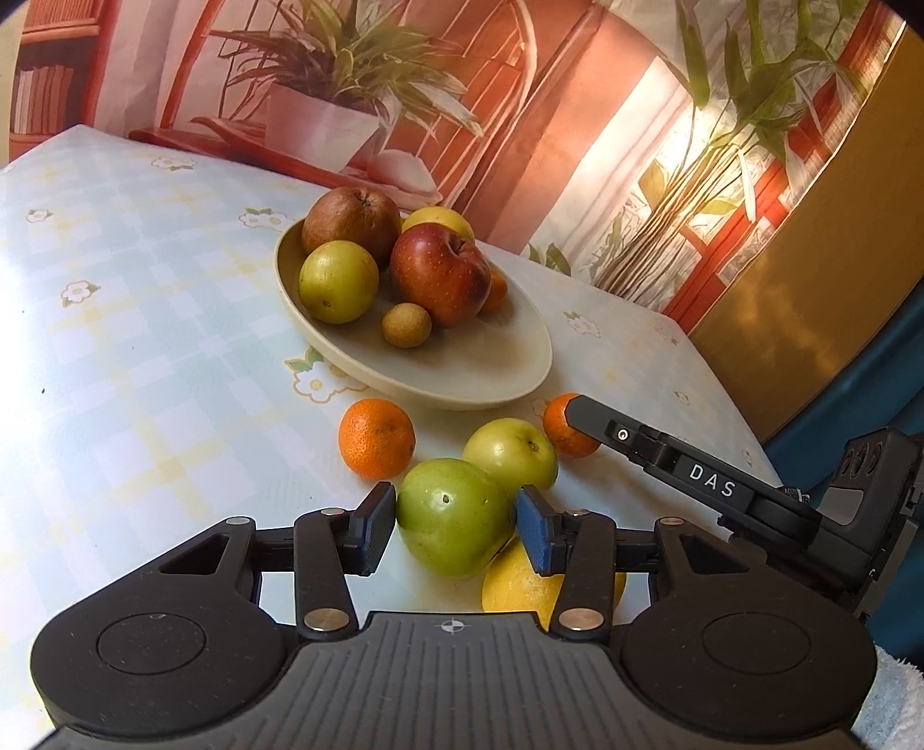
Query: Say which is more distant from the camera: the yellow fruit located at (520, 582) or the yellow-green fruit located at (339, 281). Tell me briefly.
Result: Farther: the yellow-green fruit
Query: Depth estimate for the small tan round fruit located at (406, 324), please. Report lengths in metres. Tell me briefly.
Result: Roughly 0.242 metres from the viewpoint.
Query: Would the small tan round fruit located at (406, 324) make it through a 0.07 metres-wide passage?
Result: Yes
Query: i need the depth for the tablecloth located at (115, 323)
Report lengths in metres. Answer in a sentence.
Result: The depth is 0.175 metres.
Query: Ranking the brown fruit located at (351, 222) and the paler green apple located at (511, 453) by distance from the camera, which comes out farther? Answer in a sentence.
Result: My answer is the brown fruit.
